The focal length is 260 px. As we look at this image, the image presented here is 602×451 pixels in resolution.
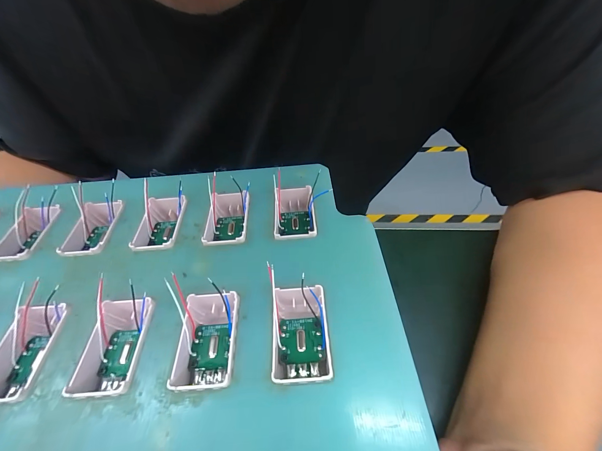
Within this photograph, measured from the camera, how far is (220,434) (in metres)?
0.07

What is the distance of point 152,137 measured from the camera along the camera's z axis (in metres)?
0.22

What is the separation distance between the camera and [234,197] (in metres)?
0.14

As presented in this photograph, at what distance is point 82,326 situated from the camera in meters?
0.10

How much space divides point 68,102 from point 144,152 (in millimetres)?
67

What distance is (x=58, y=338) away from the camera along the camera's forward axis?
9.2 centimetres

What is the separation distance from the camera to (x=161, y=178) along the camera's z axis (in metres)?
0.13

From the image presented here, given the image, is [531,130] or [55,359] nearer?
[55,359]

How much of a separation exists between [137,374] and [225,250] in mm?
52

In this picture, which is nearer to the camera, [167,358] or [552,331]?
[167,358]

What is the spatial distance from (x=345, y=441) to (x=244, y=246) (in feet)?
0.25

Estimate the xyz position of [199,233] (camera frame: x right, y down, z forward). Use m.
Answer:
(-0.047, 0.004, 0.120)

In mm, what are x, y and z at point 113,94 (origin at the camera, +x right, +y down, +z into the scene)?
(-144, -101, 201)

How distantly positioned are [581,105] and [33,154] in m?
0.47

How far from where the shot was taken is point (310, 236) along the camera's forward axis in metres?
0.12

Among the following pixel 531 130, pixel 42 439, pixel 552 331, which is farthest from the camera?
pixel 531 130

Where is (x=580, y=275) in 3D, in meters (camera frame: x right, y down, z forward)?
(0.179, 0.032, 0.168)

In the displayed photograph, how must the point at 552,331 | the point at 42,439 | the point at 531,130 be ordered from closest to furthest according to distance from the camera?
1. the point at 42,439
2. the point at 552,331
3. the point at 531,130

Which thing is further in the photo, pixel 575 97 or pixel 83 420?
pixel 575 97

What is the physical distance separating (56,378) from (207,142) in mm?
182

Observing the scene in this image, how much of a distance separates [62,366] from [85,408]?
1.8cm

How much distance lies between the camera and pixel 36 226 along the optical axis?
0.14 meters

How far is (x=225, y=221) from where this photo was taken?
134 mm
